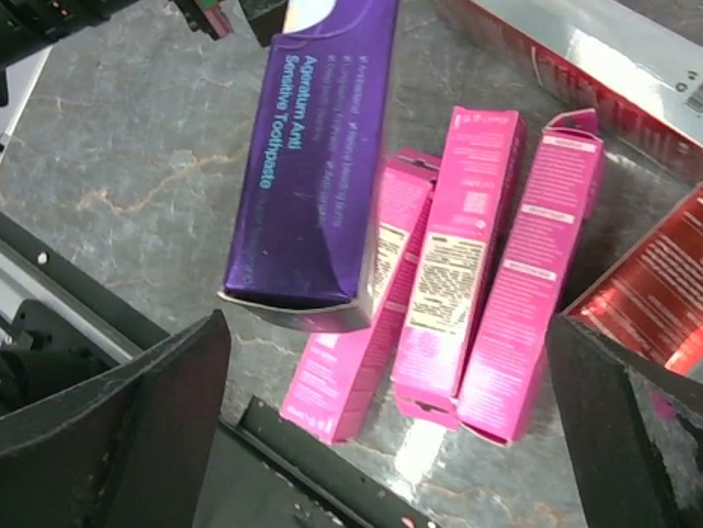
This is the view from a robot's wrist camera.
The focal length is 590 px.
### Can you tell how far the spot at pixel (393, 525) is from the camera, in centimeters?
35.0 cm

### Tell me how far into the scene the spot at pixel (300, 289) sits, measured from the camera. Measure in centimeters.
16.0 cm

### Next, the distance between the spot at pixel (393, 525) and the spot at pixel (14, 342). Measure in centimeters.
35.0 cm

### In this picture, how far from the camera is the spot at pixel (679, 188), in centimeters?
30.0 cm

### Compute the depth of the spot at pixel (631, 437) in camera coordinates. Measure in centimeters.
9.7 cm

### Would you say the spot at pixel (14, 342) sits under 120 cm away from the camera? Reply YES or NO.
YES

